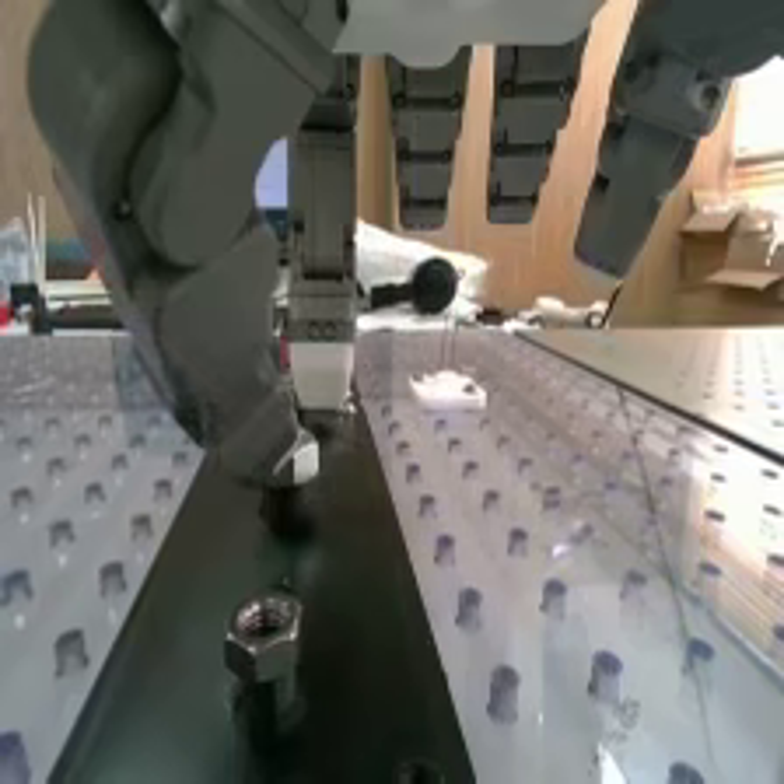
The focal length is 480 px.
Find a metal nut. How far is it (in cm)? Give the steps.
Position in the image: (264, 638)
Opposite edges: (225, 638), (299, 638)
Apparent size = 299 - 225 = 74 px
True size: about 1.3 cm
Distance from the camera = focal length * true size / apparent size = 480 * 1.3 / 74 = 8.4 cm
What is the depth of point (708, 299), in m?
2.832
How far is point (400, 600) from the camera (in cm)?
11.6
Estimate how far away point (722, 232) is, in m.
2.761
